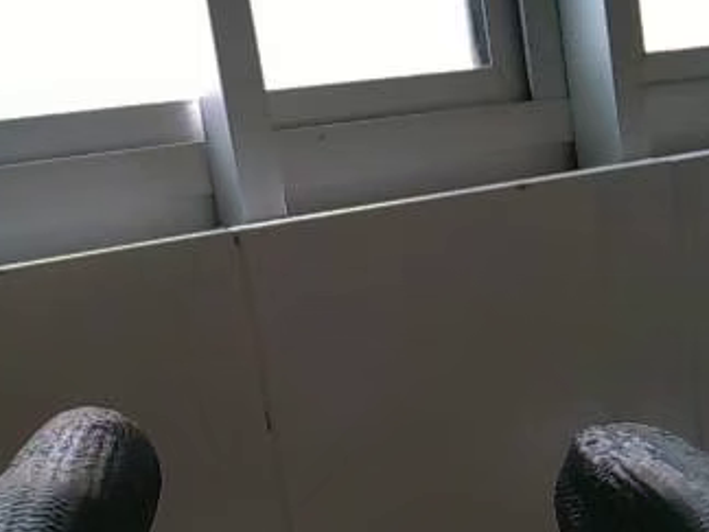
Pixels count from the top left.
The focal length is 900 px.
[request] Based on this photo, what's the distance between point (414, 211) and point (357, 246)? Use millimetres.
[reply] Approximately 26 mm.
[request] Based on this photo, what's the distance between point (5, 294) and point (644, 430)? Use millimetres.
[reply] Approximately 214 mm.
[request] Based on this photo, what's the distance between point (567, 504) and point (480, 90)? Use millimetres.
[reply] Approximately 373 mm.
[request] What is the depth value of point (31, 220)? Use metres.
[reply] Roughly 0.349 m.
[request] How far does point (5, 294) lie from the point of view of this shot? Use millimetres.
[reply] Maybe 262 mm.
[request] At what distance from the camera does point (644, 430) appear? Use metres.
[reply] 0.095 m.
